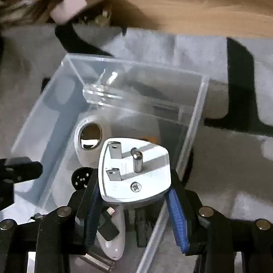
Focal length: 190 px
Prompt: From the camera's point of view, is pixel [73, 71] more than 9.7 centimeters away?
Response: yes

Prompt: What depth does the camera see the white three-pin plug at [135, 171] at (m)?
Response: 0.108

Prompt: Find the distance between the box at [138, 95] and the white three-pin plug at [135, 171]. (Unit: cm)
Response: 14.9

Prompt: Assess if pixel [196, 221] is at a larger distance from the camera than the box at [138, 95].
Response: no

